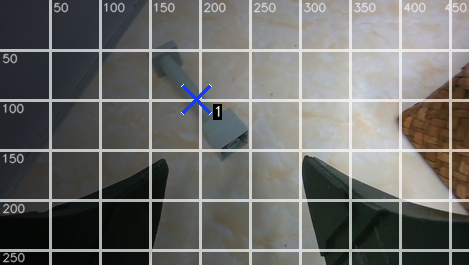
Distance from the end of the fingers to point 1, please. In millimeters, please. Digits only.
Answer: 104
